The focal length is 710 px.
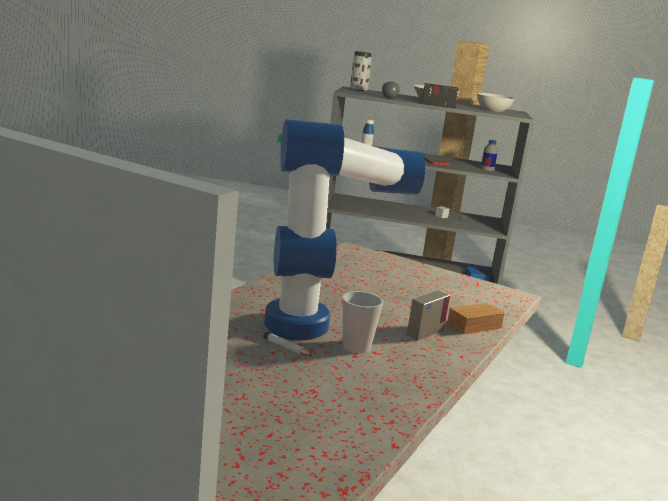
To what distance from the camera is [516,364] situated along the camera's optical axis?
2.72 metres

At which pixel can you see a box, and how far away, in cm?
[427, 315], 127.9 cm

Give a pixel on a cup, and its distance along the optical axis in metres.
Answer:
(360, 320), 1.180 metres

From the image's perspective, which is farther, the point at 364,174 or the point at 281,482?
the point at 364,174

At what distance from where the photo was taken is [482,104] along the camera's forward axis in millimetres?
2688

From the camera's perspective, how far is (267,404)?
3.348 feet

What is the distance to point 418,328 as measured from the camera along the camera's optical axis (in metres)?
1.27

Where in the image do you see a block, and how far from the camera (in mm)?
(475,318), 1333 mm

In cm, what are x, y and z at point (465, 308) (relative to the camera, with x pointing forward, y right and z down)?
(136.7, 25.5, 11.3)

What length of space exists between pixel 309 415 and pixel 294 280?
0.28 m

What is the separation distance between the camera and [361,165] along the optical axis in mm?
1291

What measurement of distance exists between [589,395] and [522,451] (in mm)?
541

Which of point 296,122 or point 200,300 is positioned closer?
point 200,300

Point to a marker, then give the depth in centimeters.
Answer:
(286, 344), 118.7 centimeters

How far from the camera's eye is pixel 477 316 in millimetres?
1335

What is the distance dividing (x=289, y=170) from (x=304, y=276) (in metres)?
0.18

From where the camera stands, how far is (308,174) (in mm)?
1193

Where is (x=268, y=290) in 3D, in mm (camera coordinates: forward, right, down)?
(1429, -130, 81)

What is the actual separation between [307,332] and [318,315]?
41 mm

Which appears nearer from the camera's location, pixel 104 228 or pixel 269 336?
pixel 104 228

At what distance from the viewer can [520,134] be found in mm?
2794
